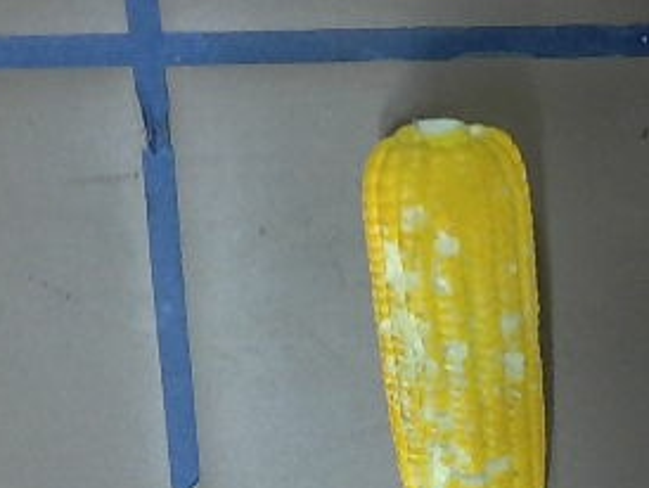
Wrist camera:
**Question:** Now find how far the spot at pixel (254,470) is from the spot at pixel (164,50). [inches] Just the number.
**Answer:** 5.7

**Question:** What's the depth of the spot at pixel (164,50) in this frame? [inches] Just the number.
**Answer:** 13.7

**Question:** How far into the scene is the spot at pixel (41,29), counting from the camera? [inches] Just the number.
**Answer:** 13.8

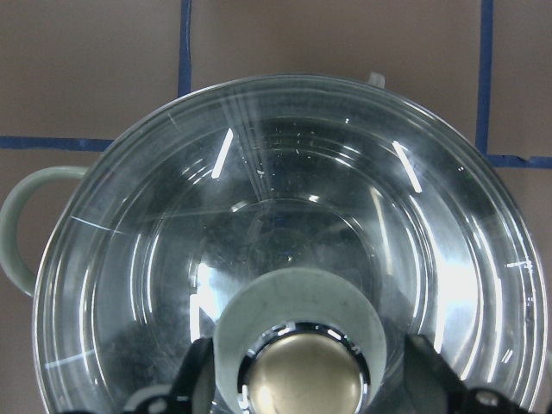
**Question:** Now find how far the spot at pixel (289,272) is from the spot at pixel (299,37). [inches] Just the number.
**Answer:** 9.0

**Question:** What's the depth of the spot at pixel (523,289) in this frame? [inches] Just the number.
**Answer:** 7.7

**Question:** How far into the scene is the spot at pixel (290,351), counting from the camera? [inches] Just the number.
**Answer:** 5.2

